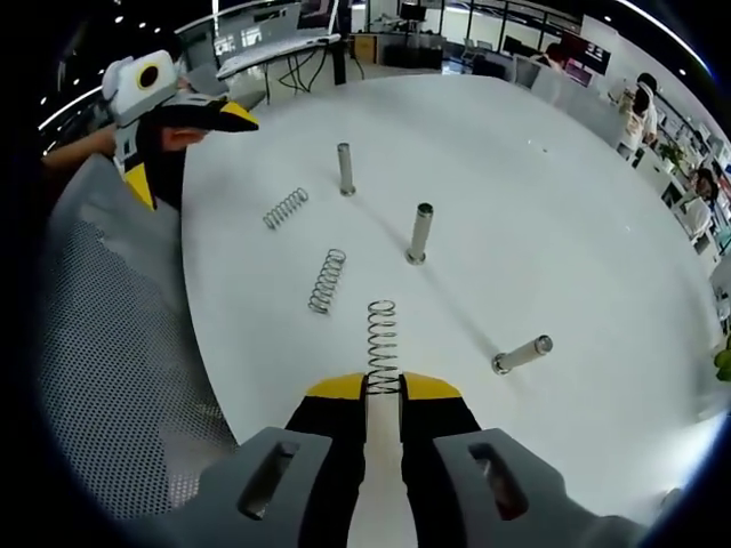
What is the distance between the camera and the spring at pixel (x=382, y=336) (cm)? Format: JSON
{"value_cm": 17.0}

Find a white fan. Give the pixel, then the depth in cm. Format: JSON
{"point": null, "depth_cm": null}

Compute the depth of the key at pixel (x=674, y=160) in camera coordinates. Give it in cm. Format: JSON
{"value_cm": null}

